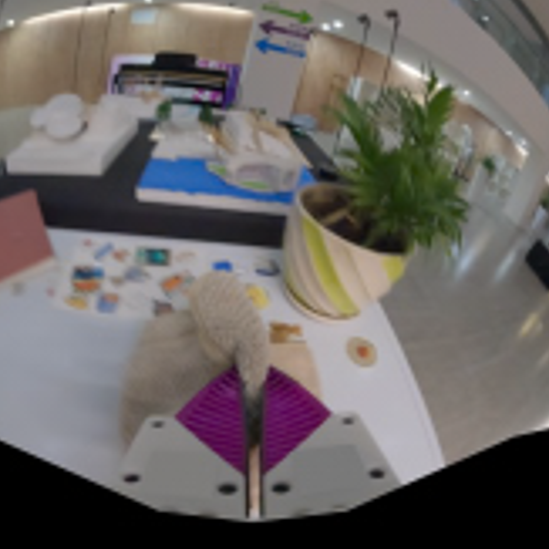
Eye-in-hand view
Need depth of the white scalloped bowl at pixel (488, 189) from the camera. Not in frame.
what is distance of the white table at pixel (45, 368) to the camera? 9.6 inches.
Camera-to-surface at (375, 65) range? 180.0 inches.
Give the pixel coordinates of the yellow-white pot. (348, 244)
